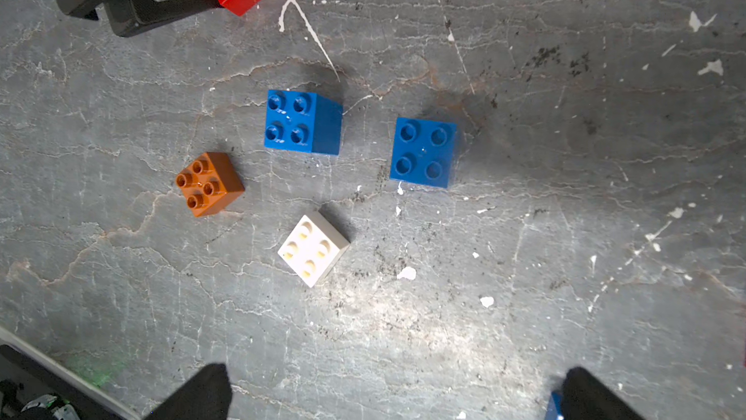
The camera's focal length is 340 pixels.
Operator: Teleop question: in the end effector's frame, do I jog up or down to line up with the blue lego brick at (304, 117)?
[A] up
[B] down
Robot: A
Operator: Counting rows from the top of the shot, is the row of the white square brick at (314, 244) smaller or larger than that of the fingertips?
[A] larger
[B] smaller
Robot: B
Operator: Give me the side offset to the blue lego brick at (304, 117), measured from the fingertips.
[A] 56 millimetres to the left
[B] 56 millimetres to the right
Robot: A
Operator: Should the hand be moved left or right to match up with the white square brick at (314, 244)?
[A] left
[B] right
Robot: A
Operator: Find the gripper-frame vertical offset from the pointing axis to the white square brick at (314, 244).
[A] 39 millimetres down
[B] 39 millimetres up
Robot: A
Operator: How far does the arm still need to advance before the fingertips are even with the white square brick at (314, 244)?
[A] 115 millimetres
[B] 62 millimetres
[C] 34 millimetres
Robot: A
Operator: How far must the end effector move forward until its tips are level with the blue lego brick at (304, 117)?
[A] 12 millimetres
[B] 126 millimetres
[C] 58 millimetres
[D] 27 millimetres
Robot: B
